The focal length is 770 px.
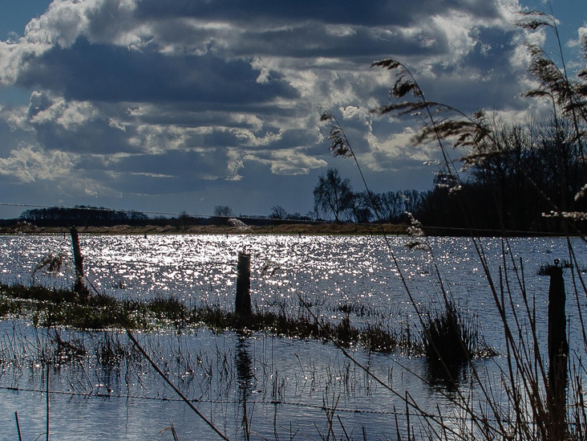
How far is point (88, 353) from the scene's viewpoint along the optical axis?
37.9 ft

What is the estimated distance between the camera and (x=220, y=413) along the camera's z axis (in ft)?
25.9

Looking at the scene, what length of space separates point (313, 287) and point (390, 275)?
13634mm

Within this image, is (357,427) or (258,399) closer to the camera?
(357,427)

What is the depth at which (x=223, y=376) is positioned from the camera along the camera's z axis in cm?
1025

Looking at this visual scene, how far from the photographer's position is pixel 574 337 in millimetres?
13427

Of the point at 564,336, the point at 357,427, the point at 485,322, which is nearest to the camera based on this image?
the point at 357,427

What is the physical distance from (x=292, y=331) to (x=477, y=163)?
10.8m

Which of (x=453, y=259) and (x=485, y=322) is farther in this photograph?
(x=453, y=259)

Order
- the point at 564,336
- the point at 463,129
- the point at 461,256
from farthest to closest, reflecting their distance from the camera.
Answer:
the point at 461,256
the point at 564,336
the point at 463,129

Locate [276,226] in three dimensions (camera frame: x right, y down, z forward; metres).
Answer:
(-0.28, 0.10, 12.56)

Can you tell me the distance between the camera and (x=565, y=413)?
13.9ft

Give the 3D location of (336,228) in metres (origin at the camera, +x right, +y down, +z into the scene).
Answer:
(0.49, 0.10, 8.92)

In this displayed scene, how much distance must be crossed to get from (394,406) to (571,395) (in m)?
1.84

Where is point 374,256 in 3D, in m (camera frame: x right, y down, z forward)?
(7.79, 3.51, 74.03)

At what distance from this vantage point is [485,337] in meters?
14.5

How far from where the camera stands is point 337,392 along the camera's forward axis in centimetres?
915

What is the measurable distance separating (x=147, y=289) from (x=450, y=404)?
22054 millimetres

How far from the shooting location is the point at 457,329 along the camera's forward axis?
39.0ft

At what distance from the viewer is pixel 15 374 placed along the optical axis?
9.87 metres

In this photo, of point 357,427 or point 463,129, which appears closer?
point 463,129

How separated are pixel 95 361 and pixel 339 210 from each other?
25.6ft

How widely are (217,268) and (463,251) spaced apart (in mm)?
28150
